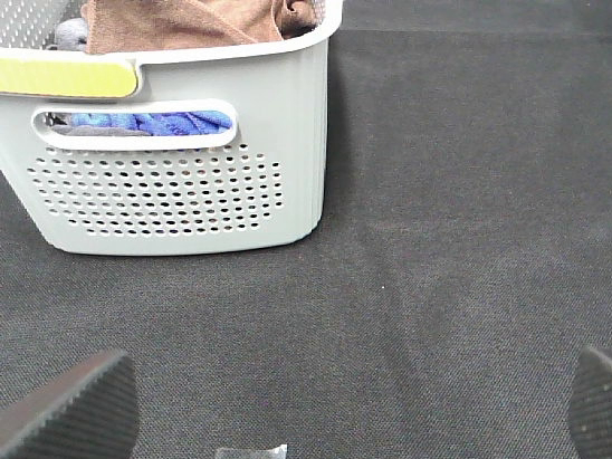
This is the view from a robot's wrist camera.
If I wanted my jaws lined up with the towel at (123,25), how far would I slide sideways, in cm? left: 18.8 cm
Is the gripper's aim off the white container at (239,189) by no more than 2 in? nope
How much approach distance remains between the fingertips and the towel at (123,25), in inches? 15.8 in
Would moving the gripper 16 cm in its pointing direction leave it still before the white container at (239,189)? yep
